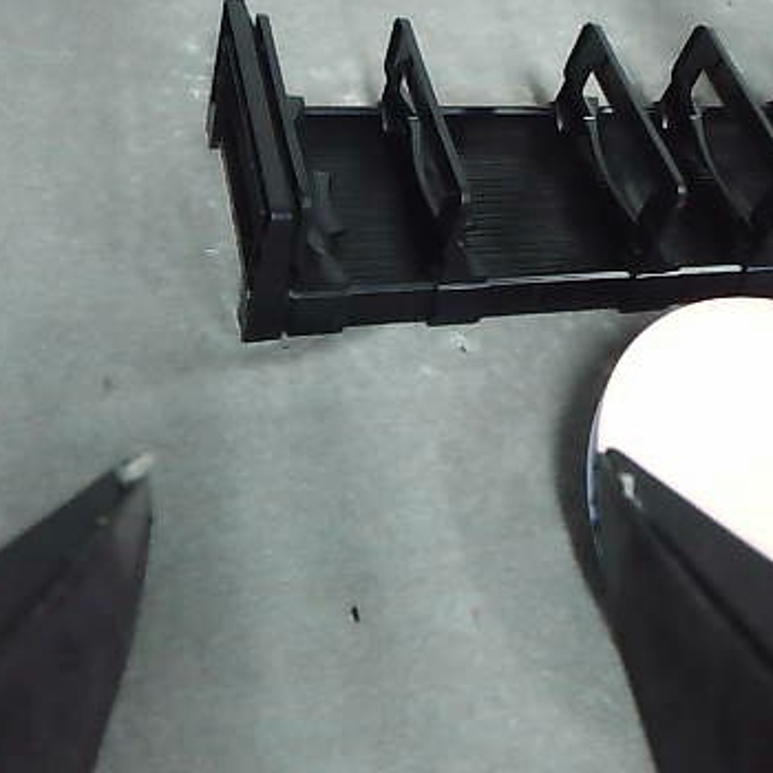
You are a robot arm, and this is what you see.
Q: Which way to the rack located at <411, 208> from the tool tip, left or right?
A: right
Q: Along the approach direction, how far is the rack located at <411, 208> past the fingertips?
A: 0.327 metres
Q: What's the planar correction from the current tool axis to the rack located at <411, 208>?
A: right by 0.015 metres, down by 0.073 metres
